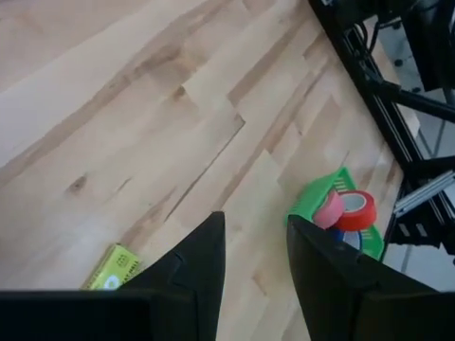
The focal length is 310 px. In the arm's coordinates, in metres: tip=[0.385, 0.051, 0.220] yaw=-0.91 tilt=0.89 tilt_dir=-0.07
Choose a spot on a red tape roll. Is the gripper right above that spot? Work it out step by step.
Red tape roll: at (357, 218)
Where the gripper would land: (86, 245)
Gap right in the image ≈ 0.309 m
Gap up in the image ≈ 0.039 m
Image right, in the arm's axes = (cos(yaw), sin(yaw)) = (cos(-0.91), sin(-0.91)) = (0.614, -0.790)
Image up, in the arm's axes = (-sin(yaw), cos(yaw)) = (0.790, 0.614)
Move = gap right · image right + gap up · image up = 0.309 · (0.614, -0.790) + 0.039 · (0.790, 0.614) = (0.221, -0.220) m
Goal = tip + move = (0.385, 0.051) + (0.221, -0.220) = (0.606, -0.169) m
Distance to move = √(0.221² + (-0.220)²) = 0.312 m
Lined up (within 0.02 m)? 0.312 ≥ 0.02, so no
